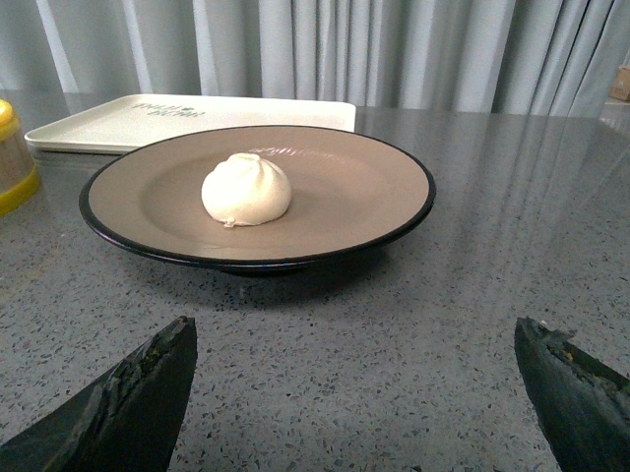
**Question:** How far past the fingertips, in the pointing direction, is the plate at (364, 192)?
[a] 390mm
[b] 184mm
**Answer:** b

**Question:** left/right distance from the fingertips to the plate at (364, 192)
[a] left 26mm
[b] right 26mm
**Answer:** b

